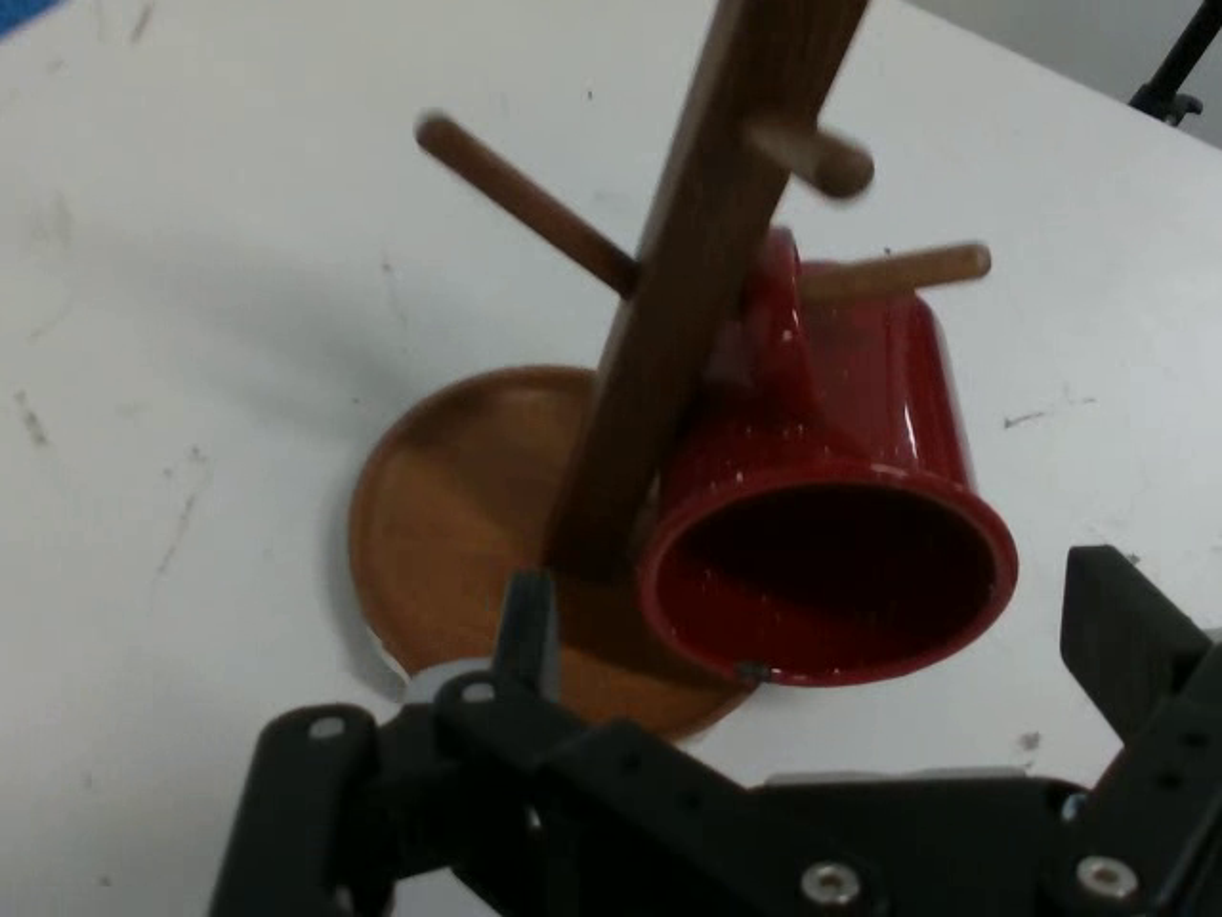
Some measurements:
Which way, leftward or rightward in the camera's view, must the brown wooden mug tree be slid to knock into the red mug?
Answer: rightward
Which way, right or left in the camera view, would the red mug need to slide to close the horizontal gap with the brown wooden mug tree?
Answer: left
